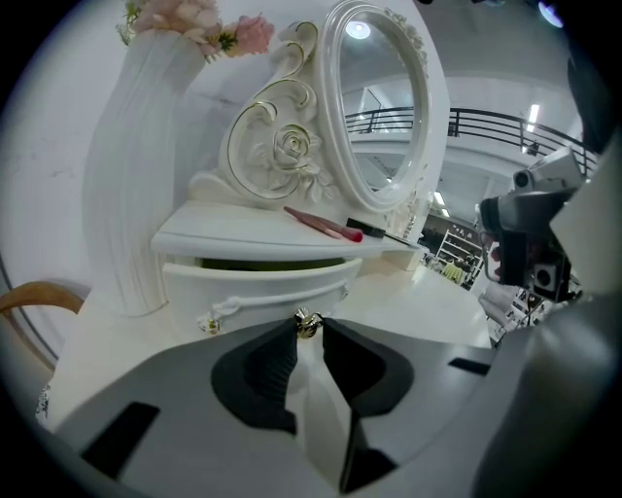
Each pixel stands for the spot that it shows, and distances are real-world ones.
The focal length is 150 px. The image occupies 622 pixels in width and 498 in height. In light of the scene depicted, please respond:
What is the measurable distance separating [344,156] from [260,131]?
0.15m

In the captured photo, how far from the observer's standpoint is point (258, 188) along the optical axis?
18.9 centimetres

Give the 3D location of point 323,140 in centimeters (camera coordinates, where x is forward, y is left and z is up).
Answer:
(21.0, -2.2, 17.8)

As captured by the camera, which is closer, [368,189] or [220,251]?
[220,251]

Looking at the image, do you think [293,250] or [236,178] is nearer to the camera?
[293,250]

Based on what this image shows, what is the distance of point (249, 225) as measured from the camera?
0.12 meters

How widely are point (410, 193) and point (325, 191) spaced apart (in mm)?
405

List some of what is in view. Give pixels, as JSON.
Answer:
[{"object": "drawer", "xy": [256, 287]}]

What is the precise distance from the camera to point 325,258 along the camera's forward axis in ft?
0.40

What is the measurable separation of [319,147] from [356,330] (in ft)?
0.84

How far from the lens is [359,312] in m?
0.20

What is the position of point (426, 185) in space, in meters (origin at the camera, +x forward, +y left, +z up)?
(0.488, -0.484, 0.263)

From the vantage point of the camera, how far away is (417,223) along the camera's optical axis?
0.46m

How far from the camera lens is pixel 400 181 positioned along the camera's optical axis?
42.9 cm

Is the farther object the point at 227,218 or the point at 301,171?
the point at 301,171

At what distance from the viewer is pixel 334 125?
196mm

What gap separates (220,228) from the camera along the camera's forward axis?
0.306ft

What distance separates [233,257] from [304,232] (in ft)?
0.26
